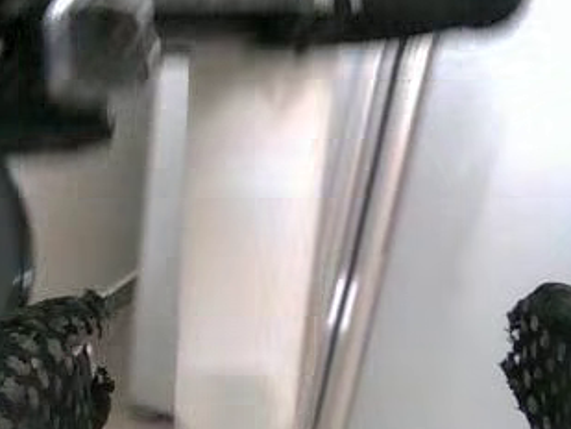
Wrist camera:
Ranking the spot at (246,147) and the spot at (283,428) by depth, the farther comes out as the spot at (283,428).
In this image, the depth of the spot at (542,293) is roughly 98 mm.
Seen from the camera, the spot at (263,0) lies at a depth of 137 mm.
Between the spot at (71,363) and the spot at (263,0), the distance is 79 mm.
In this photo, of the spot at (71,363) and the spot at (337,23), the more distant one is the spot at (337,23).
Straight-line distance, the spot at (490,10) to the spot at (246,147): 64 mm.
The distance between the lens and the spot at (490,10) is 170 mm.
